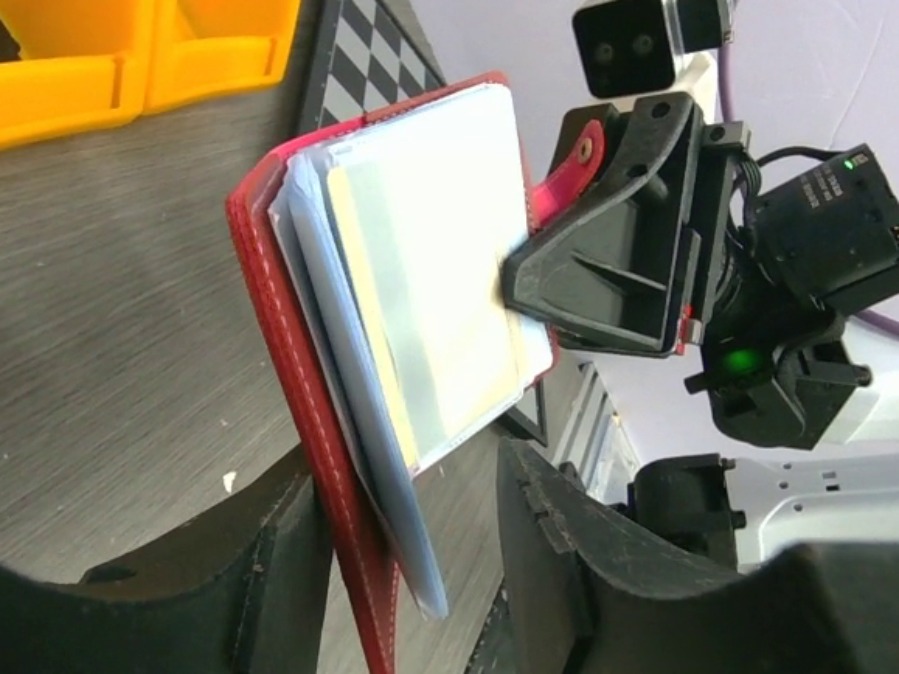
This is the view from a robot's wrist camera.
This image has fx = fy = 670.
Measure the gap from the fingertips to the red cover seen at (x=365, y=561). Answer in a sentence. Answer: The gap from the gripper tips to the red cover seen at (x=365, y=561) is around 1.3 inches.
